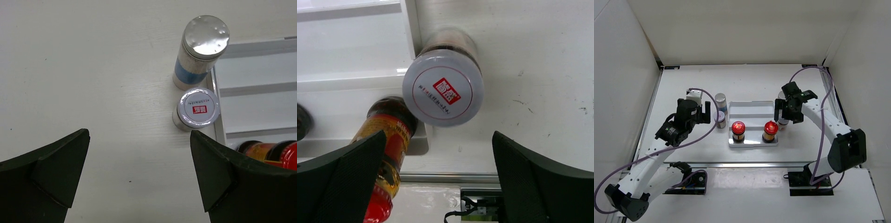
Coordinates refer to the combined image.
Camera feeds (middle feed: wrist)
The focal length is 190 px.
Q: Which of pixel (x=383, y=26) or pixel (x=330, y=208) is the shorter distance from the camera? Return JSON.
A: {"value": "pixel (x=330, y=208)"}
Q: From this vantage point, how far off is the red-capped bottle @ (x=387, y=158), in centimetres? A rough figure will do. Return JSON.
A: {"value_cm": 17}
Q: Pixel (x=350, y=113) is further than pixel (x=406, y=14) by how much, in centimetres? A rough figure will do. Return JSON.
A: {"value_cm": 10}
Q: Looking at this photo, what's the depth of pixel (x=415, y=78), in centimetres? A rough figure will do. Return JSON.
A: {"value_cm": 13}
Q: Please identify which of pixel (x=397, y=29) and pixel (x=469, y=173) is nearest the camera. Return JSON.
A: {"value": "pixel (x=397, y=29)"}
